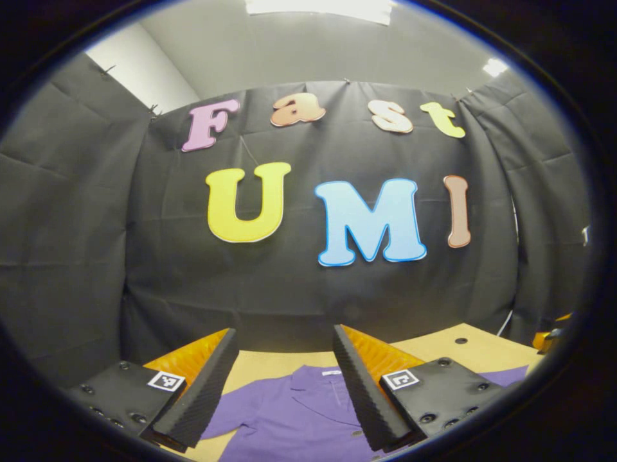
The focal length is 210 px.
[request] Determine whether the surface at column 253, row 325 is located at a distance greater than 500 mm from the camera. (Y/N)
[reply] Y.
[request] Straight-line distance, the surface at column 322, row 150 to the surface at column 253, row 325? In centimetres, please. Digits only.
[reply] 84.0
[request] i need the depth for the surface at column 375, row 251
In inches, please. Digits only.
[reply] 27.2
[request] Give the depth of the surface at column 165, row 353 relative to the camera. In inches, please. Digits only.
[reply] 27.0
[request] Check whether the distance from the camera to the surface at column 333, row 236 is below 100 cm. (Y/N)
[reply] Y.
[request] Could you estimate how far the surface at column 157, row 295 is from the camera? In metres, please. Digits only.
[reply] 0.722
